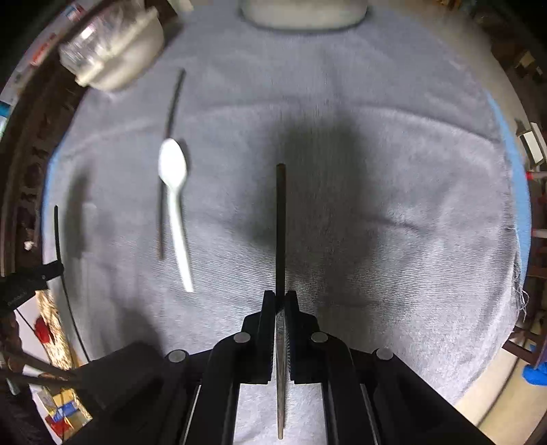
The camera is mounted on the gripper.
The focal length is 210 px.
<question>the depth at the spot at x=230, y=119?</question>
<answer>about 7.0 inches</answer>
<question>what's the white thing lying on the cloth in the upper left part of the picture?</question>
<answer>it's a white spoon.</answer>
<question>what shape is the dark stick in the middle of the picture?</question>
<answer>it's long, thin and straight.</answer>
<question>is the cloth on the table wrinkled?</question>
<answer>yes, it has creases and wrinkles in it.</answer>
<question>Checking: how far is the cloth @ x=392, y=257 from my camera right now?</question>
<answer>about 6.0 inches</answer>
